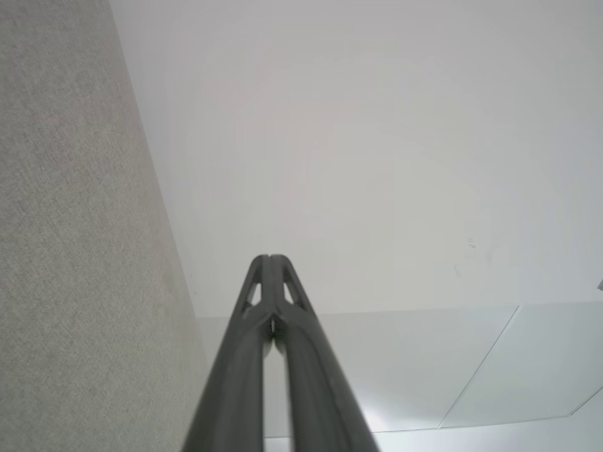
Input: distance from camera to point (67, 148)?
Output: Around 20.2 centimeters.
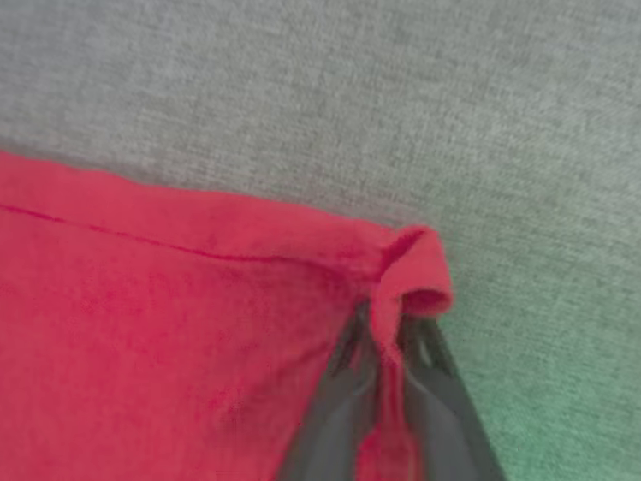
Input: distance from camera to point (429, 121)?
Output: Around 9.5 centimeters.
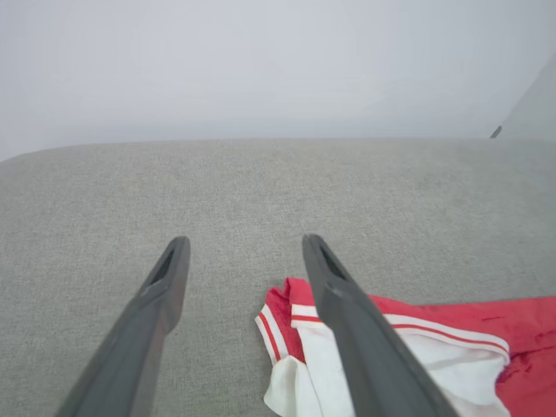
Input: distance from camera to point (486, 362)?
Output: Around 22.4 centimeters.
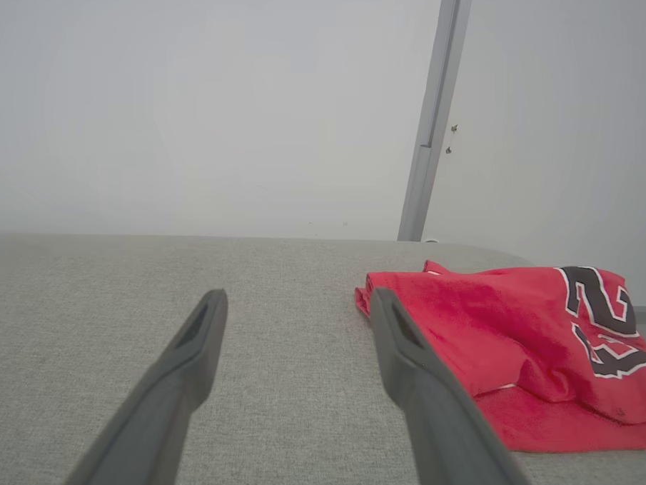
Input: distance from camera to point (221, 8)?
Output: Around 49.2 centimeters.
